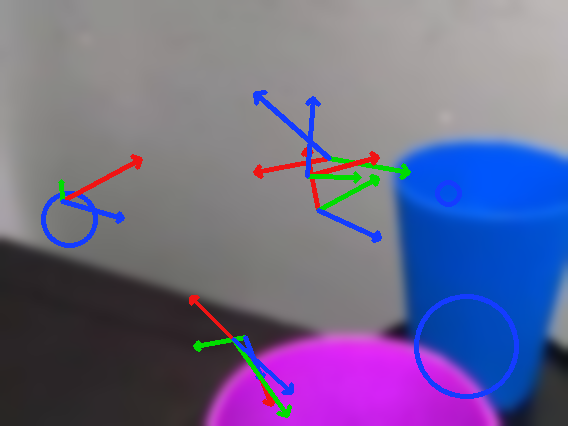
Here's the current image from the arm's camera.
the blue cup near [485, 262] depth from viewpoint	25cm
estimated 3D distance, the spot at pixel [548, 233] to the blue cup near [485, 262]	2cm
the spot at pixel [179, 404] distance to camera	44cm
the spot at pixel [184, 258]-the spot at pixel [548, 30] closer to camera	the spot at pixel [548, 30]
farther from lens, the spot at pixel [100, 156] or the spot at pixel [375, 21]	the spot at pixel [100, 156]
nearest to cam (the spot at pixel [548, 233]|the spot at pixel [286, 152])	the spot at pixel [548, 233]
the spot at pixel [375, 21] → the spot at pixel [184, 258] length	38cm
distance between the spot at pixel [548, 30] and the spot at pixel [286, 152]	28cm
